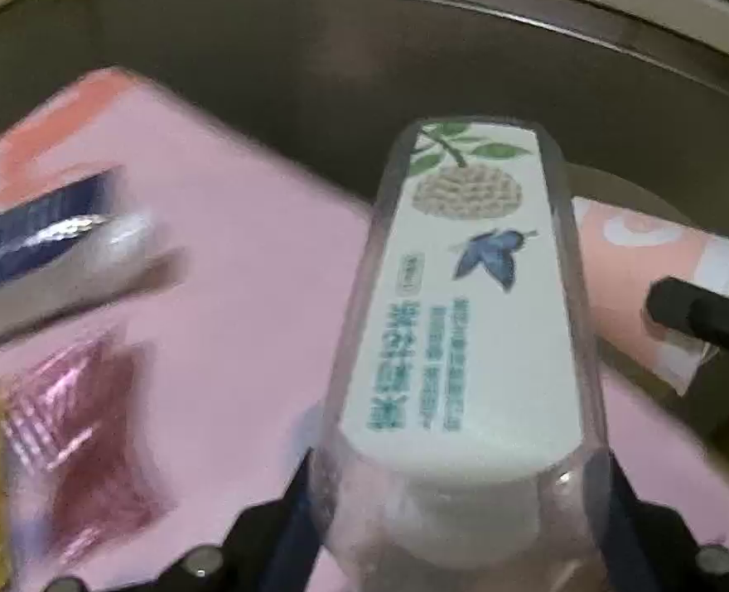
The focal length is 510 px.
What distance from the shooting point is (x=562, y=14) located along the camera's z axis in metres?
0.41

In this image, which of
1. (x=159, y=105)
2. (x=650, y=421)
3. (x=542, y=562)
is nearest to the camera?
(x=542, y=562)

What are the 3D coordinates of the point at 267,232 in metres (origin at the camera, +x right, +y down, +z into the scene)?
(-0.050, -0.033, 0.258)

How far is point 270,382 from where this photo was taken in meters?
0.20

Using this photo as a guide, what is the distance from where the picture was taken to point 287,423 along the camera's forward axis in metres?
0.19

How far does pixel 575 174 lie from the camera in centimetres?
37.2

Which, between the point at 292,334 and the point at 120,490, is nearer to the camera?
the point at 120,490

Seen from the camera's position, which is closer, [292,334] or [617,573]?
[617,573]

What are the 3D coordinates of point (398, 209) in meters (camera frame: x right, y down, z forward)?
(0.008, -0.022, 0.131)

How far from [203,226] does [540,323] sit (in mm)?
208

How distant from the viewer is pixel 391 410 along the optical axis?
0.09 metres

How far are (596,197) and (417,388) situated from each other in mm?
338

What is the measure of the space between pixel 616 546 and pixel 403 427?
1.95 inches

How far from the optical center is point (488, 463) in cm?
8.1

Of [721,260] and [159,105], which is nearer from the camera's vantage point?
[721,260]

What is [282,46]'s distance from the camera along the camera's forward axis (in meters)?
0.56

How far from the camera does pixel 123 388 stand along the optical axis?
20.0 centimetres

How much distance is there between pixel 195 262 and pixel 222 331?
4.7 centimetres

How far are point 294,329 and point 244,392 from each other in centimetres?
3.6

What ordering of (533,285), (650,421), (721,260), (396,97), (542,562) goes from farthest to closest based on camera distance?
(396,97), (650,421), (721,260), (533,285), (542,562)

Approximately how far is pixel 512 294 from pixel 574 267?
0.02 metres

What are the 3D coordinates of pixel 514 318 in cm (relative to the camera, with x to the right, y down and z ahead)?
(3.0, 0.4, 10.1)

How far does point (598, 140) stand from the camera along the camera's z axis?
1.530 feet
